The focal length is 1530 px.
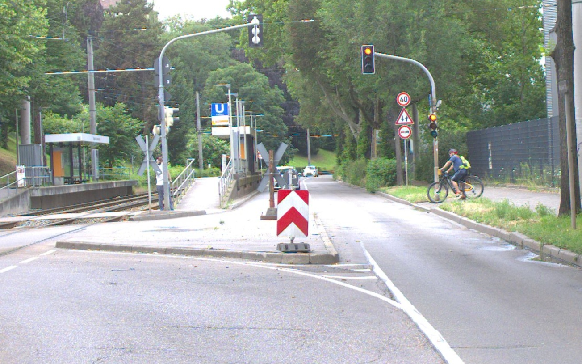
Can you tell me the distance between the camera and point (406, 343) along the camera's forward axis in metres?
13.1

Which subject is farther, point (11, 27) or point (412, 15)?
point (412, 15)

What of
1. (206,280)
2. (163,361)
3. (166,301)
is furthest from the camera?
(206,280)

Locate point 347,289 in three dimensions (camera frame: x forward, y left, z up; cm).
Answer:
(1873, -69, -131)

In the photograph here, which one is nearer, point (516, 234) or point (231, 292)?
point (231, 292)

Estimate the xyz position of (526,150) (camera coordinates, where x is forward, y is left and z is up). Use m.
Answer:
(62.30, -9.61, 1.28)

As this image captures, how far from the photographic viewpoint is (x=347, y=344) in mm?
13032

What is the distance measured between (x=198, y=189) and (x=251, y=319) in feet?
140

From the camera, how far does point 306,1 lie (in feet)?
257

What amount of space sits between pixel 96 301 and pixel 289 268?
568 cm

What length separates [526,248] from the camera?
28.1 meters

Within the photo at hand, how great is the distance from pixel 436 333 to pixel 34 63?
162ft

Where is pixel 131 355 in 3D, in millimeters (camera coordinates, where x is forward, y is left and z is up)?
(12132, 1267, -1367)

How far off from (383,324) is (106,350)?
3.20 meters

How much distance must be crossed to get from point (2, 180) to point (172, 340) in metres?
59.1

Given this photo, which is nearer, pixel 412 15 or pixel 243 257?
pixel 243 257

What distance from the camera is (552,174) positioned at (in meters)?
55.2

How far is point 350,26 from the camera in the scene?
6911 cm

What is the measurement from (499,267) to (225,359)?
12.1m

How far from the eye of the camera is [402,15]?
6779 cm

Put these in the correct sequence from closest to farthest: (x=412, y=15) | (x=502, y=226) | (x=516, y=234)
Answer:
(x=516, y=234)
(x=502, y=226)
(x=412, y=15)

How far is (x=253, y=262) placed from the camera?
78.1 ft

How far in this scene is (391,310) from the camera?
1620 cm
